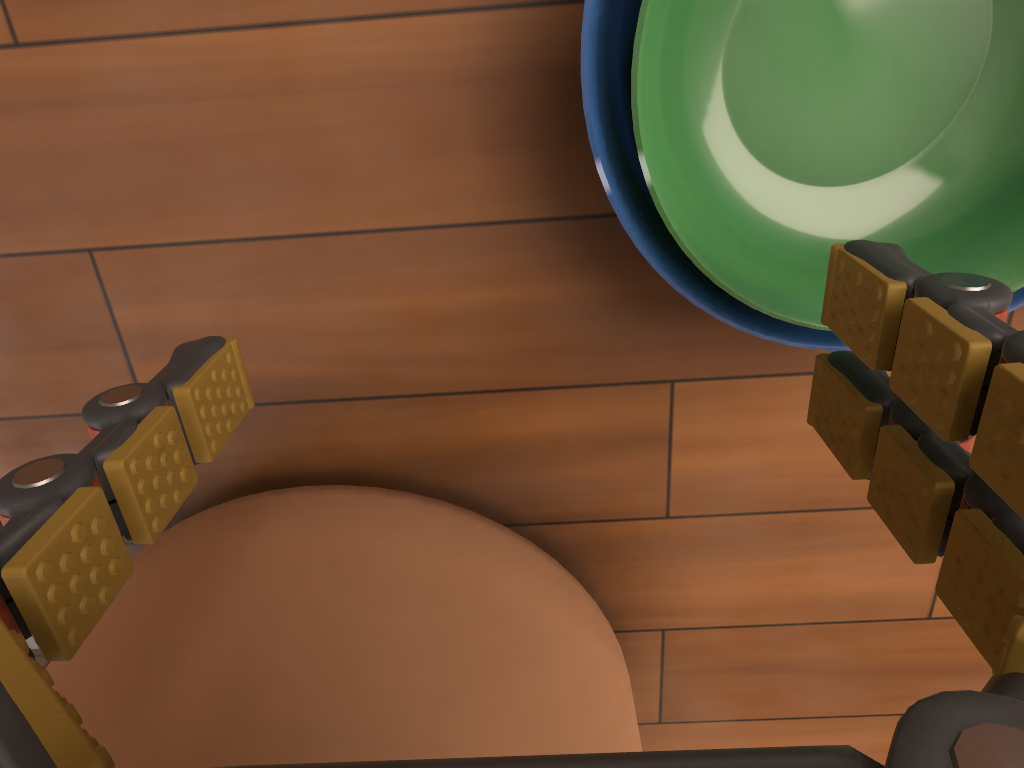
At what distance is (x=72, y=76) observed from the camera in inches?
8.23

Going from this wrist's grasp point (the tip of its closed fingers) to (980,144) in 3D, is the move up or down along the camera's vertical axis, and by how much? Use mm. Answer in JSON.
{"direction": "up", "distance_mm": 58}

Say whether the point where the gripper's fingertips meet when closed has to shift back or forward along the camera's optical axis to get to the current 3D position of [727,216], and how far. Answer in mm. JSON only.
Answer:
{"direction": "forward", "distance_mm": 33}

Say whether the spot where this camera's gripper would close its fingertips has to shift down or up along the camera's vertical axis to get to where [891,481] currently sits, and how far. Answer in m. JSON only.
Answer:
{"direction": "down", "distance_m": 0.025}

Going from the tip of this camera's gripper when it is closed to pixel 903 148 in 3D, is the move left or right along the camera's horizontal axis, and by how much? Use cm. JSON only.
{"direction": "right", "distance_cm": 10.6}

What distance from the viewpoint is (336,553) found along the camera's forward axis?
0.740ft

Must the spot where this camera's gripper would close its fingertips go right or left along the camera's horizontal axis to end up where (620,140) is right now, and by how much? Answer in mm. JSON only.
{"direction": "right", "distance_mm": 24}

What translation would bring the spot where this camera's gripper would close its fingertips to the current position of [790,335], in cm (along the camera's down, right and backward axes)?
(-0.6, 7.2, -2.7)

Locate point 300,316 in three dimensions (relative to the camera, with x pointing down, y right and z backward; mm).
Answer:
(-23, -71, -243)

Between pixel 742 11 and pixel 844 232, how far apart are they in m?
0.067

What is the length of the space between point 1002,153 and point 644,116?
0.107 m

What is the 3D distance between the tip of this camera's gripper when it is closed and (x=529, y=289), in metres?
0.073

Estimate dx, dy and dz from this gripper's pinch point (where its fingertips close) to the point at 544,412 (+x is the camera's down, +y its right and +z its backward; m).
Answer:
(0.018, 0.008, -0.091)

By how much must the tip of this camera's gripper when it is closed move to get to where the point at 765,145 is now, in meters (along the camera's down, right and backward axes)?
(-0.059, 0.067, -0.034)

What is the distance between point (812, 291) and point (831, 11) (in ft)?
0.235

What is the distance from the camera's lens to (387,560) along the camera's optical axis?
22.6cm

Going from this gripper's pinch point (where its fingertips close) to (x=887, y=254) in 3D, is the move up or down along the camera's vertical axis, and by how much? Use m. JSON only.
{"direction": "up", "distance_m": 0.018}

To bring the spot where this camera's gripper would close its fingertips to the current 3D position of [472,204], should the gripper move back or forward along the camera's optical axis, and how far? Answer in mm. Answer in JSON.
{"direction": "forward", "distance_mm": 56}

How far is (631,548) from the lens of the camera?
0.288 meters

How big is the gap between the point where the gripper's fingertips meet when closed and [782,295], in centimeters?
7.3
